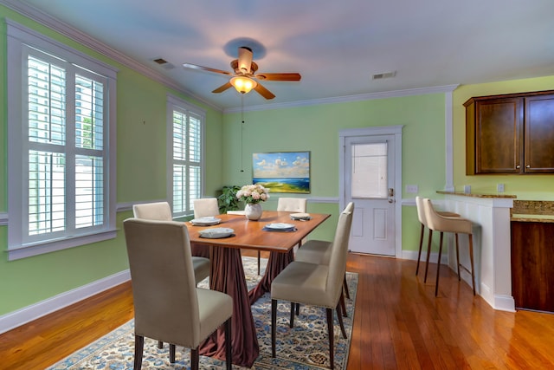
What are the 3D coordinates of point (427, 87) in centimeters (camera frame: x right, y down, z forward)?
(233, -150, 399)

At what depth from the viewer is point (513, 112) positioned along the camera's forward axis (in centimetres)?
334

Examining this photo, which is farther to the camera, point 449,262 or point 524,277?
point 449,262

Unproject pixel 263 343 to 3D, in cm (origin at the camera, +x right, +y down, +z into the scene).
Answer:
(-10, 121, 197)

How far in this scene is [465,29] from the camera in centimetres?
244

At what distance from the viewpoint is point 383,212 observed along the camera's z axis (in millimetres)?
4258

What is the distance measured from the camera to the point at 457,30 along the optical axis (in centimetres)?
247

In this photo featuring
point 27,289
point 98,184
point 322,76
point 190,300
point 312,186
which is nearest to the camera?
point 190,300

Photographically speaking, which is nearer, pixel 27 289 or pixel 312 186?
pixel 27 289

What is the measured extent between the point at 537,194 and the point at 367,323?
325 cm

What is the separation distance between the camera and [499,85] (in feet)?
12.2

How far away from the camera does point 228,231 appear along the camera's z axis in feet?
5.99

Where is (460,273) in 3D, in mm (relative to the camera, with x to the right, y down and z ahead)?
(2370, 1143, 3336)

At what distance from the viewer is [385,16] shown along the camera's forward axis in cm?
227

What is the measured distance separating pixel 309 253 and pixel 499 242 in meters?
1.87

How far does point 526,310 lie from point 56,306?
14.7 feet

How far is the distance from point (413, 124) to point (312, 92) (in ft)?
5.60

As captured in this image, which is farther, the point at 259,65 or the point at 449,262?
the point at 449,262

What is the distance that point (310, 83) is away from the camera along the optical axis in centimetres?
384

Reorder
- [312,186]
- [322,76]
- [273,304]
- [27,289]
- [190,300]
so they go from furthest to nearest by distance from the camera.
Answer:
[312,186] > [322,76] > [27,289] > [273,304] > [190,300]

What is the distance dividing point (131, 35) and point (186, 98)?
161 cm

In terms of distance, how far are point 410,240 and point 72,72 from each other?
16.1ft

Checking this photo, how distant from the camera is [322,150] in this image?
4.62m
